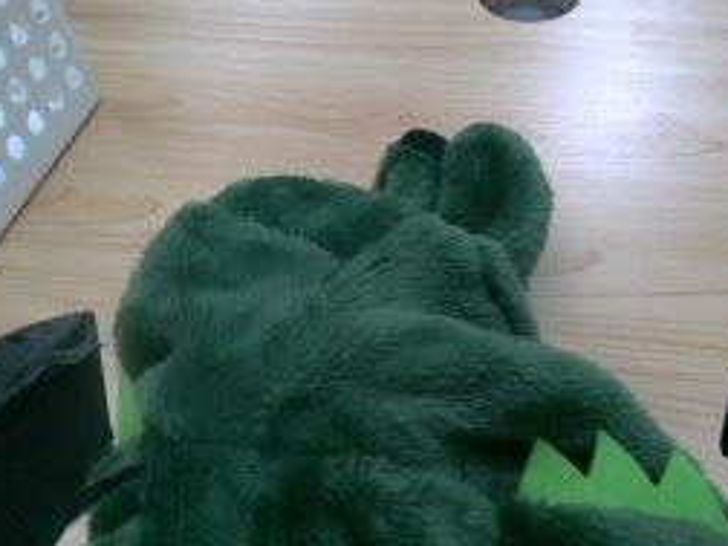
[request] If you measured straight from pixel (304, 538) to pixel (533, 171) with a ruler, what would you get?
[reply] 13.2 centimeters
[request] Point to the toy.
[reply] (374, 429)
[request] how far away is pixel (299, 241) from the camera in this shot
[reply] 16.3 centimeters
